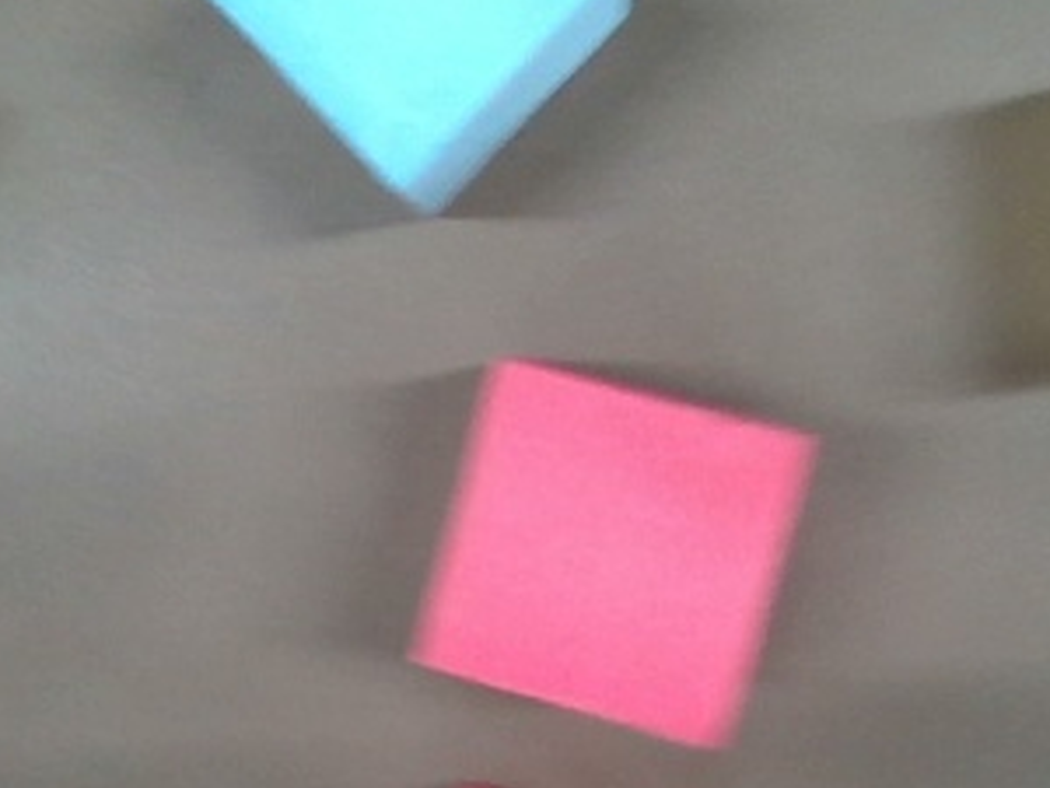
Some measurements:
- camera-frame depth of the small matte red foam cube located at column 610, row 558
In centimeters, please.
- Around 25.4 centimeters.
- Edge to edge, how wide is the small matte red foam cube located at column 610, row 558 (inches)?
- Somewhere near 2.4 inches.
